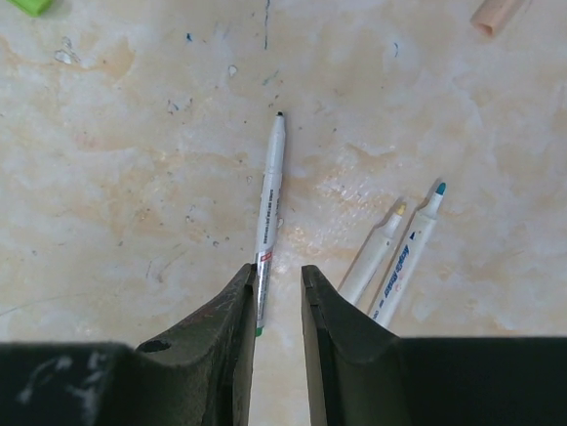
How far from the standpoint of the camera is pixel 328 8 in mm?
186

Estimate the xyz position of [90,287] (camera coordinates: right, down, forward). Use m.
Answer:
(-0.115, 0.045, 0.229)

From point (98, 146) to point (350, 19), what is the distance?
0.478 ft

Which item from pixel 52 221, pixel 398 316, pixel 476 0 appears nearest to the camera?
pixel 476 0

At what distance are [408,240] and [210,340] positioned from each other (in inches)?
6.40

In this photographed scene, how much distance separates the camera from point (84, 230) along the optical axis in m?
0.22

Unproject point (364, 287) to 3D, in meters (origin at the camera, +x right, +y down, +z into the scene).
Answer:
(0.047, 0.043, 0.221)

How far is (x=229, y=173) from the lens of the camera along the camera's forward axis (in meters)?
0.21

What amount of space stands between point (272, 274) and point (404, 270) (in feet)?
0.25

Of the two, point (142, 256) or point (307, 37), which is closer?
point (307, 37)

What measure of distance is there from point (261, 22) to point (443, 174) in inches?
4.92

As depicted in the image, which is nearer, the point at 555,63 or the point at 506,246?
the point at 555,63

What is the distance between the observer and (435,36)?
7.47 inches

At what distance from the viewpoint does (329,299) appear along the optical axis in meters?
0.10

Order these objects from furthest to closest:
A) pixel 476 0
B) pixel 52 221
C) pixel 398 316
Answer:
pixel 398 316 > pixel 52 221 > pixel 476 0

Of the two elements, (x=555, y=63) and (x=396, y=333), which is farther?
(x=396, y=333)

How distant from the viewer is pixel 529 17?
0.614ft

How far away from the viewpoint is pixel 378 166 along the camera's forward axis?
0.21 m

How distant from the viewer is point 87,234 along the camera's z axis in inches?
8.60

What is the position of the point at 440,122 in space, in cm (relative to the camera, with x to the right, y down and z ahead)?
(8.4, -4.8, 20.2)

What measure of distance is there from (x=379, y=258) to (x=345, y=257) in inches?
0.79

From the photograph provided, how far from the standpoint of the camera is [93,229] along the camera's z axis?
0.715ft

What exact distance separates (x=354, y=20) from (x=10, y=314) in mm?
259
